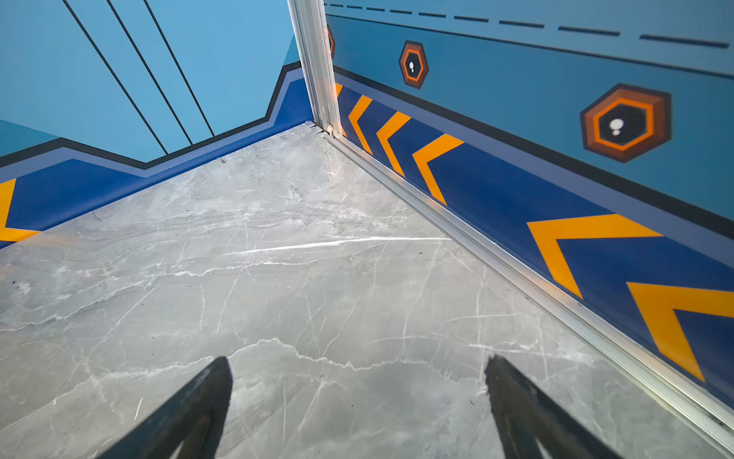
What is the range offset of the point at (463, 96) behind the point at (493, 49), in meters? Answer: 0.042 m.
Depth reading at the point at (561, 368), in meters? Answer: 0.172 m.
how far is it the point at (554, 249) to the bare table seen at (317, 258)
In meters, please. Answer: 0.228 m.
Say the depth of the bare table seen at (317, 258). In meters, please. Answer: 0.255 m.
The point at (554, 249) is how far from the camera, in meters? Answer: 0.245 m.
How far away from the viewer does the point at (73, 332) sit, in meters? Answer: 0.228 m.
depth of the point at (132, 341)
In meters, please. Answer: 0.216 m.
